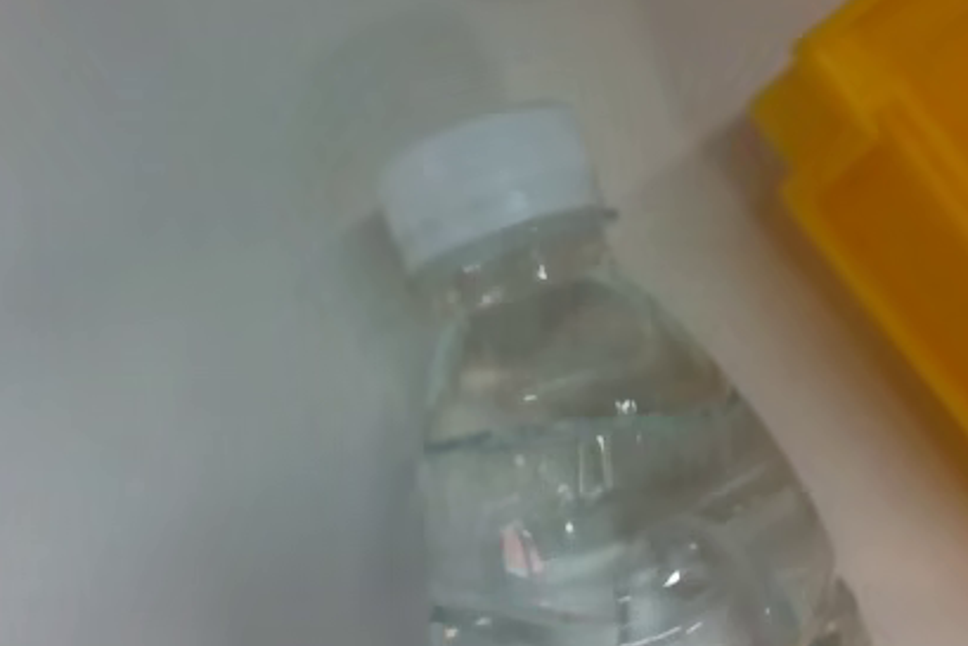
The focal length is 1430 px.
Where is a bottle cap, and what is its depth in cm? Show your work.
Location: (514, 166)
Opposite edges: (387, 214), (584, 148)
Span in the image = sqrt((584 - 387)**2 + (214 - 148)**2) = 208 px
Physical span ~ 3.0 cm
Distance = focal length * physical span / span in the image = 1430 * 3.0 / 208 = 20.6 cm
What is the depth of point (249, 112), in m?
0.24
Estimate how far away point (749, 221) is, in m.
0.25
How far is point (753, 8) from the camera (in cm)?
26.1
